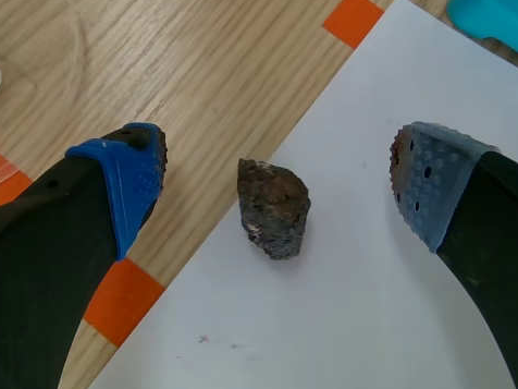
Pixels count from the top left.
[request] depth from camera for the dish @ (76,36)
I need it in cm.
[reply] 14.1 cm
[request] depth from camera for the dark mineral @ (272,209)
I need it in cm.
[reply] 10.7 cm
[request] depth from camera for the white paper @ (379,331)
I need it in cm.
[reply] 12.0 cm
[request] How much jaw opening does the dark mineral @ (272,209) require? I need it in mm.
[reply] 18 mm
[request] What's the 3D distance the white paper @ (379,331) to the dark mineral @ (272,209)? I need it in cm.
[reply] 5.0 cm
